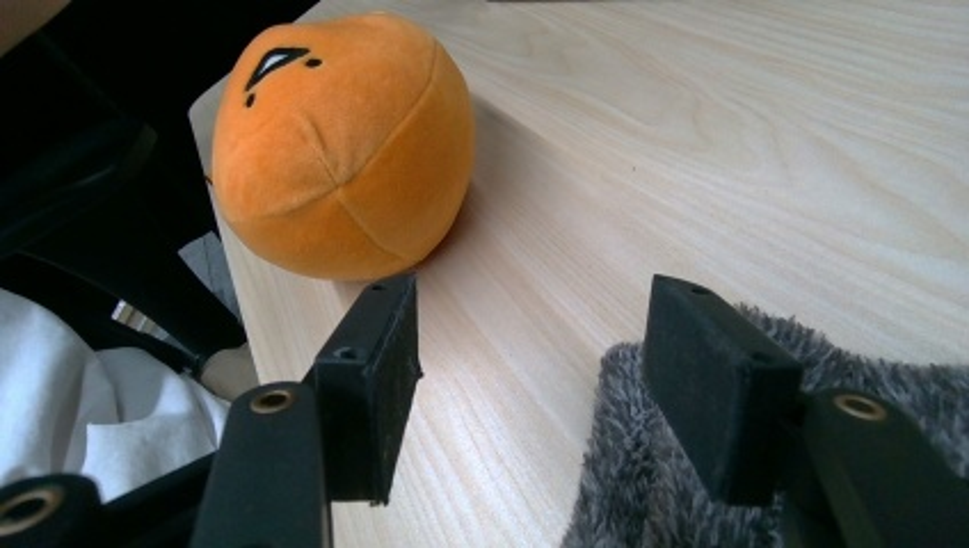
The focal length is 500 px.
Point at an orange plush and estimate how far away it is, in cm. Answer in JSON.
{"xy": [343, 142], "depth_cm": 17.5}
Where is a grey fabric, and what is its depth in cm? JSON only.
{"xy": [663, 519], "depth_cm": 10.9}
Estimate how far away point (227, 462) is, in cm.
5.6
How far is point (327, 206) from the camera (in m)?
0.182
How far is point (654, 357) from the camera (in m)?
0.099
